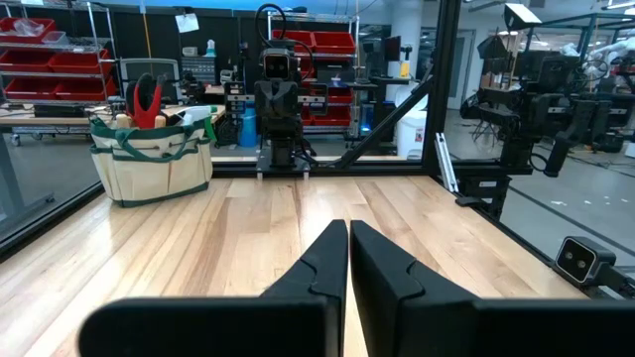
Q: Has pixel (394, 20) got more than 3000 millimetres of space between it and the camera? Answer yes or no.
A: Yes.
Q: When you look at this photo, can you tell me which of the two, pixel (240, 169) or pixel (120, 152), is positioned farther away from the camera that took it?
A: It's pixel (240, 169).
Q: Estimate how far from the lens pixel (143, 248) is. [mm]
A: Approximately 451 millimetres.
Q: please estimate depth for pixel (310, 37)
[mm]
A: It's about 4284 millimetres away.
